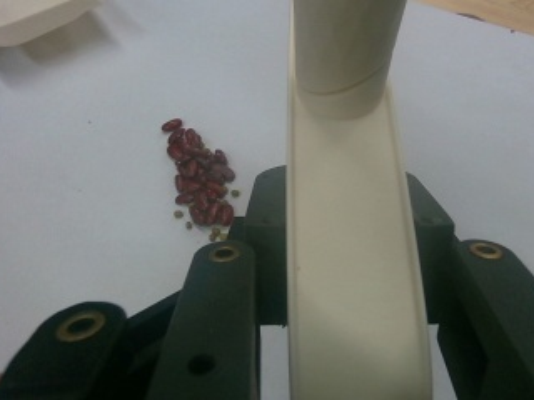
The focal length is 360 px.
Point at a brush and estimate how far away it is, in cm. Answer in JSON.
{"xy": [351, 244], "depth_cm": 7.4}
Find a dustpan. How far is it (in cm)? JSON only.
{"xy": [19, 17], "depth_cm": 32.7}
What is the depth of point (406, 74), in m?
0.294
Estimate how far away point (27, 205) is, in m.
0.251
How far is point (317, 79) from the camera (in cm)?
8.3
